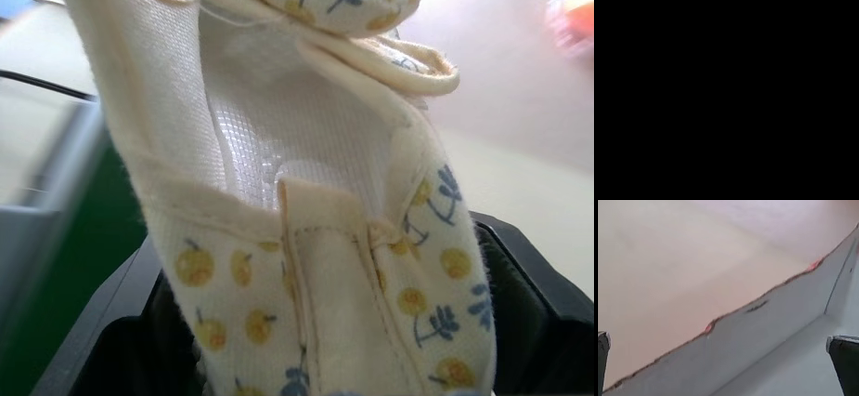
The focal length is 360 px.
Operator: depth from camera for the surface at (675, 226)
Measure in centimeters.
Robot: 31 centimeters
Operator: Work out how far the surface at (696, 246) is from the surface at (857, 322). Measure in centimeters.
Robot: 13 centimeters
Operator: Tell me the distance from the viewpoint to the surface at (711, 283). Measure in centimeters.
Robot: 26 centimeters
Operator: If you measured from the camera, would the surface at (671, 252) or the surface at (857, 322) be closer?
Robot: the surface at (857, 322)
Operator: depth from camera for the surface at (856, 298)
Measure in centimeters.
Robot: 22 centimeters
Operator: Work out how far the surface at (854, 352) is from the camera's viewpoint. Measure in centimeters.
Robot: 9 centimeters
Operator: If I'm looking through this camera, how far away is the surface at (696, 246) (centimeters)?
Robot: 29 centimeters
